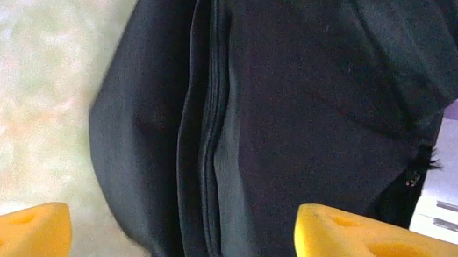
Prompt: How far in front of the end effector tip, along its axis, is the dark cloth near 282,76, in inches? Round it.
Response: Around 4 in

Prompt: Should the jaws be shifted right to match up with the dark cloth near 282,76? (yes/no)
Response: Yes

